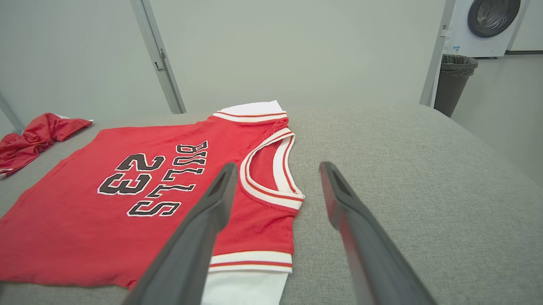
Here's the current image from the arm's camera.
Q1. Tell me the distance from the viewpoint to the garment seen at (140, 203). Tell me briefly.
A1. It's roughly 10.8 inches from the lens.

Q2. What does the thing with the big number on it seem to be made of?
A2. It seems to be made of soft fabric.

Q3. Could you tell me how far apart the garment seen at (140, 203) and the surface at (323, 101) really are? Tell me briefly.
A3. It comes to 26.9 inches.

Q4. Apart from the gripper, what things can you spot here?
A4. Red jersey, crumpled red cloth, dark bin, washing machine

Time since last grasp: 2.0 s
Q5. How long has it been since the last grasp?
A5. 2.0 s

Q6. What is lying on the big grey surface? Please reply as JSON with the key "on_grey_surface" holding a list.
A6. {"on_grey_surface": ["red jersey", "crumpled red cloth"]}

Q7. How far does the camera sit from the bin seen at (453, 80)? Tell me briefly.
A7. Depth: 36.4 inches.

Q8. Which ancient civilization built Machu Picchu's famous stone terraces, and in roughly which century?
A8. The Inca built them in roughly the 15th century.

